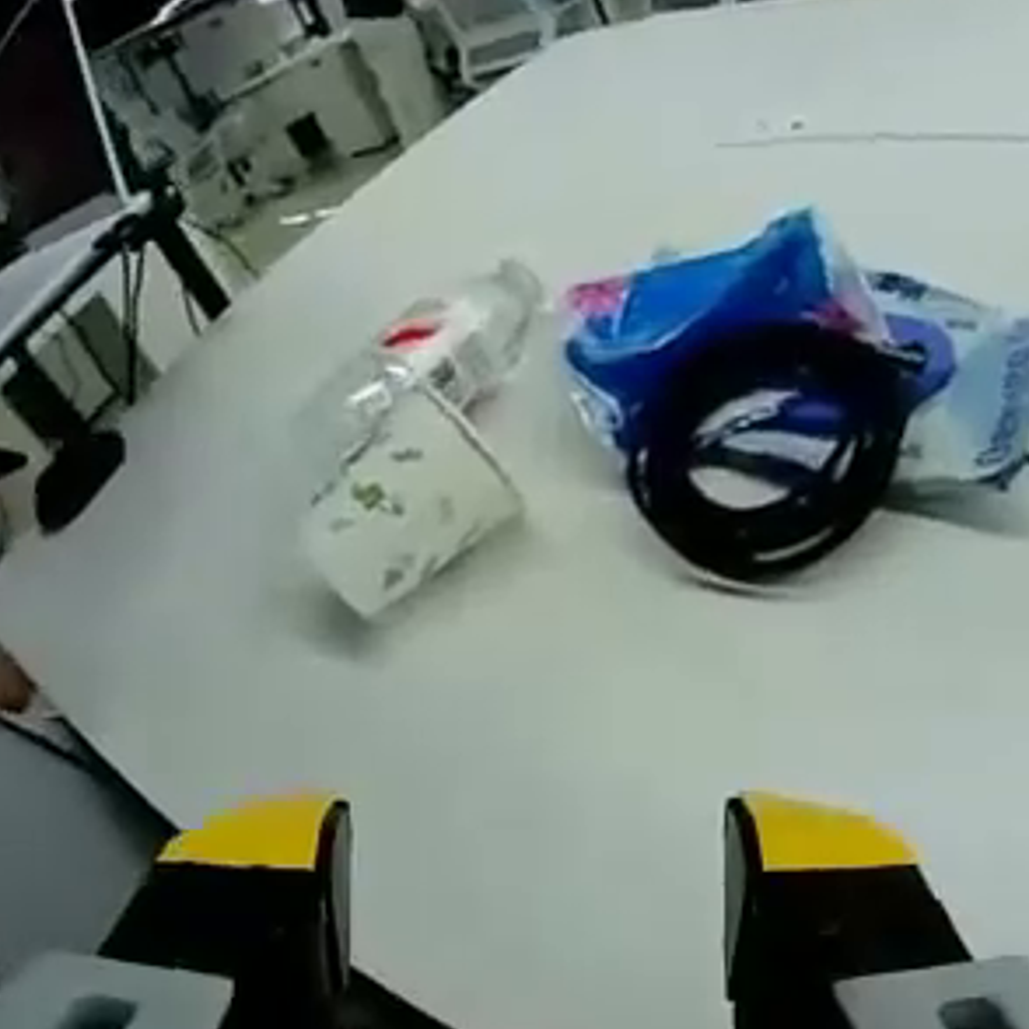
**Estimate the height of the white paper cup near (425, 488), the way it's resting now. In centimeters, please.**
About 6 cm.

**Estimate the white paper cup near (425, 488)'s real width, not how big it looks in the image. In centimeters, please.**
About 8 cm.

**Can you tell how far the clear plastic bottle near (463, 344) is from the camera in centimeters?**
About 36 cm.

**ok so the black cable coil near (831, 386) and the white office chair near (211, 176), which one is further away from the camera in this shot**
The white office chair.

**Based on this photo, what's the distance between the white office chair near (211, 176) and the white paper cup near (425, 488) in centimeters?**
About 484 cm.

